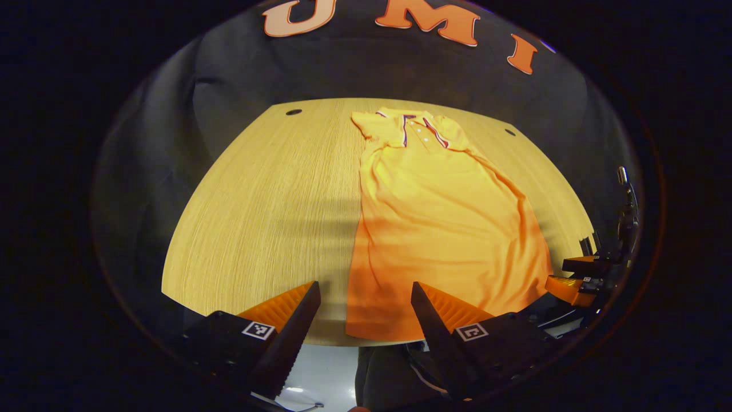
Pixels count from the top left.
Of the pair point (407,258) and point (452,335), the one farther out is point (407,258).
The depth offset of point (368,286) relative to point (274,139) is -0.19 m.
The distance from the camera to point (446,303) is 0.10 m.
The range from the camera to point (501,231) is 0.24 m.
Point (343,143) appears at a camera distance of 0.36 m.
